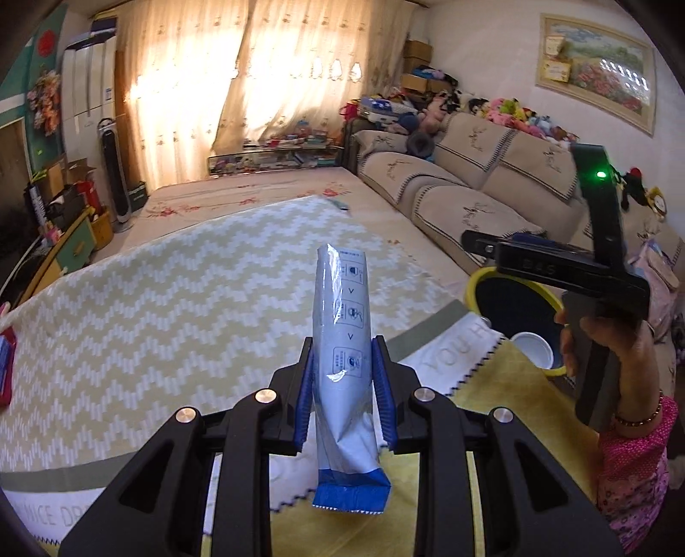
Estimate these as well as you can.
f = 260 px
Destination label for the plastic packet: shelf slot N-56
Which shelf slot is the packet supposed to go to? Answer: The packet should go to shelf slot N-56.
Camera distance of the point seen at (x=533, y=348)? Answer: 37.8 cm.
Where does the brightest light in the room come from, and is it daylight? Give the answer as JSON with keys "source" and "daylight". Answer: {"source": "curtained window at the back", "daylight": true}
What's the range from the camera to the yellow-rimmed trash bin seen at (x=513, y=296)? Answer: 42.3 cm.
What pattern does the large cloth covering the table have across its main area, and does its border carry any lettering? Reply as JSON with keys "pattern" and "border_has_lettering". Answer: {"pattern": "zigzag", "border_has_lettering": true}
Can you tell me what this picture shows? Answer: A gripper holds a slim plastic packet above a cloth-covered table in a cluttered living room, while a person's hand on the right holds a black device with a green light.
